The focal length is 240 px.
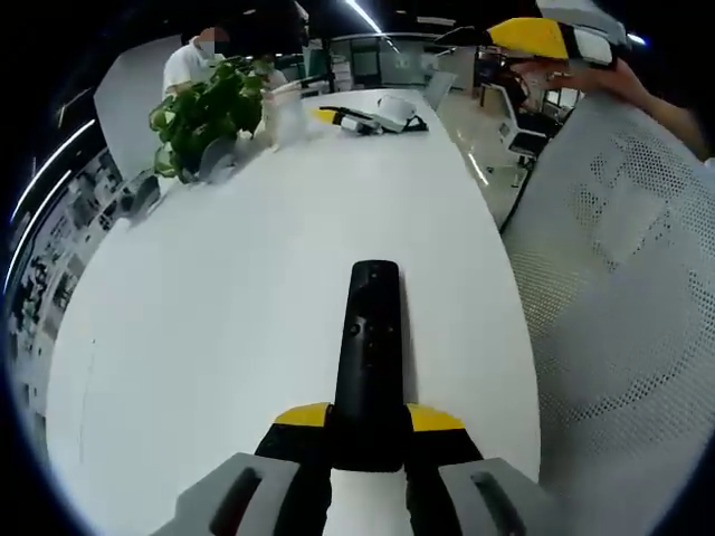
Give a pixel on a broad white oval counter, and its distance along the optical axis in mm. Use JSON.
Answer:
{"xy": [223, 290], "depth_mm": 202}

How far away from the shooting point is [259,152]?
0.440 meters

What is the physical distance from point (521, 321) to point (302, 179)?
330mm

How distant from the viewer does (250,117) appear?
405 millimetres

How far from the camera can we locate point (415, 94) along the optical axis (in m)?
0.806

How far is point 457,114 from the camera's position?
9.065ft

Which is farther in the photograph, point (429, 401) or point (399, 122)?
point (399, 122)

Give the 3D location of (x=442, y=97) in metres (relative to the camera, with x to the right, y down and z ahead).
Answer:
(0.288, -0.731, 0.675)

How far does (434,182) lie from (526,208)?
12.9cm

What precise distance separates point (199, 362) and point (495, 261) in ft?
0.919

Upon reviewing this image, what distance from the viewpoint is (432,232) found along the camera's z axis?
223 millimetres

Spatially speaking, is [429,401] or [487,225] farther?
[487,225]

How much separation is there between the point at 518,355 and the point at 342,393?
0.416 ft

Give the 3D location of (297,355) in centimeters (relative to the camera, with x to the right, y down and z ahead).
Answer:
(-5.2, 5.1, 16.0)

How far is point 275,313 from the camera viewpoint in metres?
0.183

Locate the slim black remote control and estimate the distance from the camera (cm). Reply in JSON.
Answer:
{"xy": [370, 357], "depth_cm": 11.3}

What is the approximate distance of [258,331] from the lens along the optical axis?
0.174m

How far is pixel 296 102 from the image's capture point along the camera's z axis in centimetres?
36.3

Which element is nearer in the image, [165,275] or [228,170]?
[165,275]
